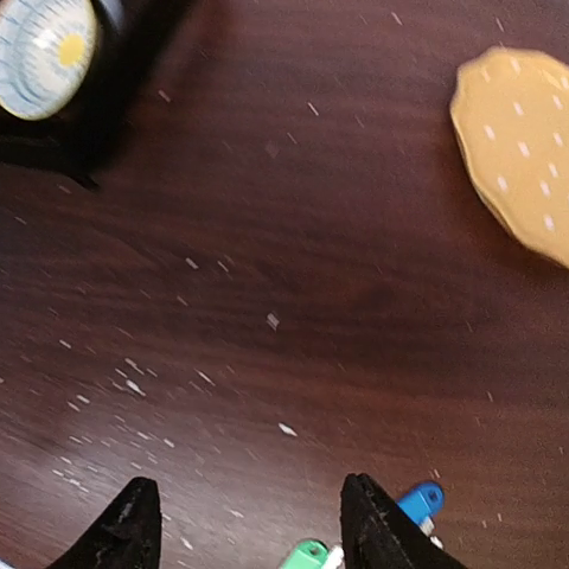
1. Are the gripper fingertips closer than 60 centimeters to the yellow-patterned plate seen at (535,123)?
yes
